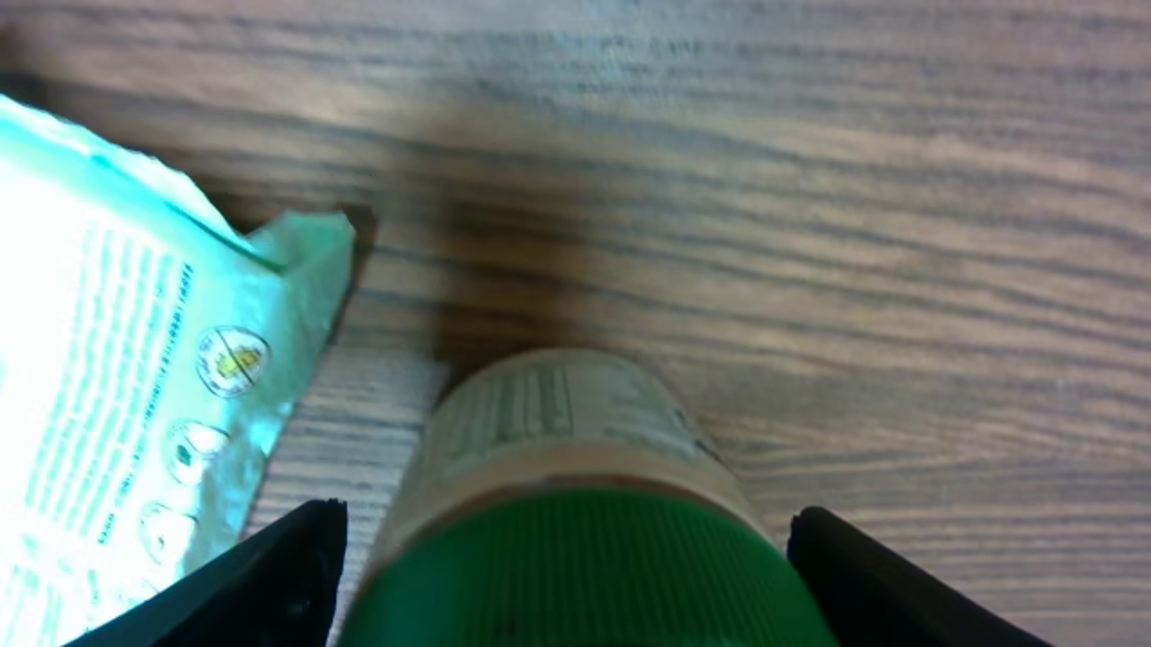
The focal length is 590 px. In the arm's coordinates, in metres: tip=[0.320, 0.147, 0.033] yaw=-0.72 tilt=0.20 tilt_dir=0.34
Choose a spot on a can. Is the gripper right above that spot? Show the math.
Can: at (572, 536)
Where the gripper would land: (554, 429)
Gap right in the picture ≈ -0.002 m
Gap up in the picture ≈ 0.019 m (measured in the arm's xy plane; from this camera angle, the point appears below the landing spot)
Picture right, in the arm's axes = (cos(yaw), sin(yaw)) = (cos(-0.72), sin(-0.72)) = (0.752, -0.659)
Picture up, in the arm's axes = (-sin(yaw), cos(yaw)) = (0.659, 0.752)
Move = gap right × picture right + gap up × picture up = -0.002 × (0.752, -0.659) + 0.019 × (0.659, 0.752) = (0.011, 0.016) m
Target = tip + move = (0.320, 0.147) + (0.011, 0.016) = (0.331, 0.163) m
Length of the move = √(0.011² + 0.016²) = 0.019 m
Lined up (within 0.02 m)? 0.019 < 0.02, so yes
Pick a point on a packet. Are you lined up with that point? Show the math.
Packet: at (166, 313)
Where the gripper would land: (554, 429)
Gap right in the picture ≈ -0.065 m
Gap up in the picture ≈ 0.035 m
Picture right, in the arm's axes = (cos(yaw), sin(yaw)) = (cos(-0.72), sin(-0.72)) = (0.752, -0.659)
Picture up, in the arm's axes = (-sin(yaw), cos(yaw)) = (0.659, 0.752)
Move = gap right × picture right + gap up × picture up = -0.065 × (0.752, -0.659) + 0.035 × (0.659, 0.752) = (-0.026, 0.069) m
Target = tip + move = (0.320, 0.147) + (-0.026, 0.069) = (0.294, 0.216) m
Length of the move = √((-0.026)² + 0.069²) = 0.074 m
Lined up (within 0.02 m)? 0.074 ≥ 0.02, so no
